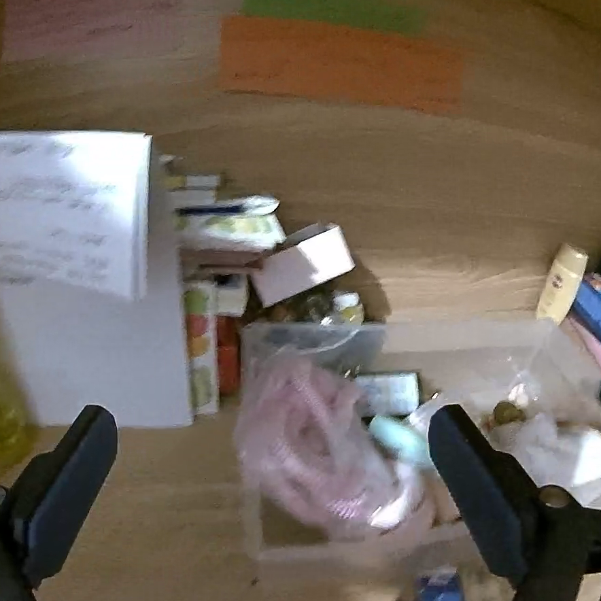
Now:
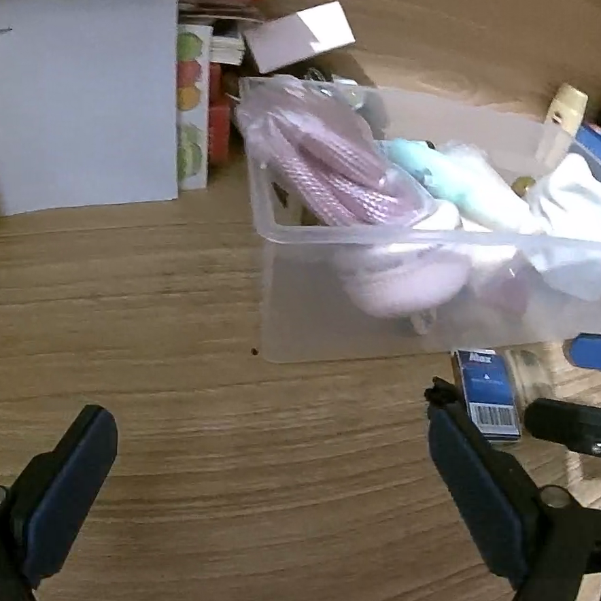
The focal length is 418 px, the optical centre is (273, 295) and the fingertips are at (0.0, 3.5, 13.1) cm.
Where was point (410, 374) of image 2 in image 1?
[377, 598]
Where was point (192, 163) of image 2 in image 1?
[204, 396]
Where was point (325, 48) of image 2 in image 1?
[325, 279]
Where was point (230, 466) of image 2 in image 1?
out of view
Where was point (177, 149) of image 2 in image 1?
[190, 388]
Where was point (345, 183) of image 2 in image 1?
[319, 496]
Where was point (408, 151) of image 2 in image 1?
[384, 428]
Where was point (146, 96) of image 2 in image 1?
[156, 353]
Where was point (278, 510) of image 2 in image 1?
out of view
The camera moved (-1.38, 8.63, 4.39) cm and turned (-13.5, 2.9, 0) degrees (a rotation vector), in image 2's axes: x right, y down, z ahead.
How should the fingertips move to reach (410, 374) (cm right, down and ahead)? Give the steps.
Same point in image 1: (377, 598)
Lens distortion: too large to triangulate
Estimated depth ≈ 18.1 cm
Right of the camera ≈ 6.3 cm
Down from the camera ≈ 3.6 cm
From the fingertips = (right, down, depth) − fingertips = (6.3, 3.6, 18.1) − (0.0, 3.5, 13.1) = (6.3, 0.1, 5.0) cm
Between the fingers? no
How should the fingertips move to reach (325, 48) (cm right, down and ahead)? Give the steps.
Same point in image 1: (325, 279)
Lens distortion: too large to triangulate
Estimated depth ≈ 25.0 cm
Right of the camera ≈ 3.6 cm
Down from the camera ≈ -17.0 cm
From the fingertips = (right, down, depth) − fingertips = (3.6, -17.0, 25.0) − (0.0, 3.5, 13.1) = (3.6, -20.5, 11.9) cm
Between the fingers? no
